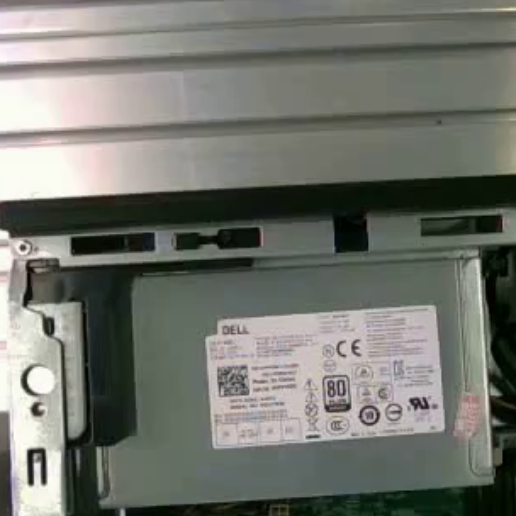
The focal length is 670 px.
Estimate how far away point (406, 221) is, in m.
0.216
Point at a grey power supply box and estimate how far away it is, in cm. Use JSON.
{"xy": [318, 379], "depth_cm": 22.3}
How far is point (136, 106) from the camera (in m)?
0.383
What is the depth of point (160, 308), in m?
0.222
